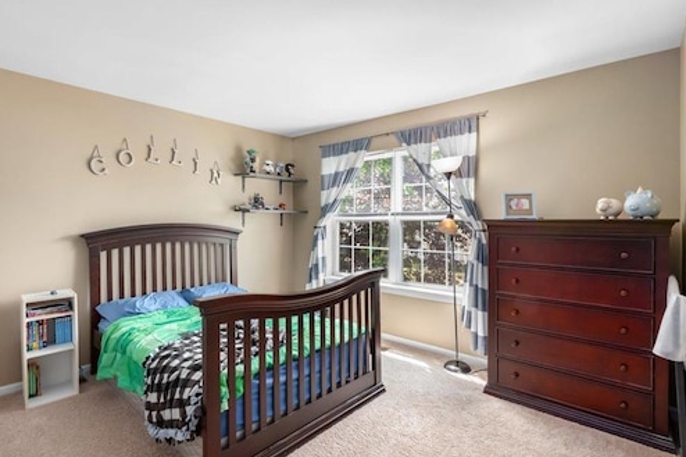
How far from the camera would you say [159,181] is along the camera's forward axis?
11.3 feet

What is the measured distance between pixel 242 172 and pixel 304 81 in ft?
5.24

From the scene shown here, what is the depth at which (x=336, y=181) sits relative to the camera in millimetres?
4213

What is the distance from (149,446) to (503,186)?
3.22 metres

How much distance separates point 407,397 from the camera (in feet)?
8.92

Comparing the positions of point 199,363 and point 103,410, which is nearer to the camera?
point 199,363

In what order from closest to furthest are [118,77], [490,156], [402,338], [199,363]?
1. [199,363]
2. [118,77]
3. [490,156]
4. [402,338]

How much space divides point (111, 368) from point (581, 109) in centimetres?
395

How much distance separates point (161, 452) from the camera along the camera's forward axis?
2023 mm

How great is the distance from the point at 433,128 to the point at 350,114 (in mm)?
881

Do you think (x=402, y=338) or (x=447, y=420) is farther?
(x=402, y=338)

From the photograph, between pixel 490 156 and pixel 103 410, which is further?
pixel 490 156

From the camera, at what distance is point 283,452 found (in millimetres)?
2004

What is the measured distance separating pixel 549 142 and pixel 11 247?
4.28m

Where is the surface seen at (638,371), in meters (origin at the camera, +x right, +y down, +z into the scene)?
(1.75, 0.85, 2.27)

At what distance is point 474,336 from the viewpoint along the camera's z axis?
3.25m

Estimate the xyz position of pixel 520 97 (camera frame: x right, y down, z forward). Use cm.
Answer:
(147, -109, 308)

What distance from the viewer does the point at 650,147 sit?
2.59 metres

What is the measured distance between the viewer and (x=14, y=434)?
2128mm

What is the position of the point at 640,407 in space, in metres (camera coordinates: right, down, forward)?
(1.76, 1.06, 2.26)

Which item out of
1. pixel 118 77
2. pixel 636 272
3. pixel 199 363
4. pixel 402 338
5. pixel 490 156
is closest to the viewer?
pixel 199 363

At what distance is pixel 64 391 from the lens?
2653 mm

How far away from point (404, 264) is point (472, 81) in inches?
74.1
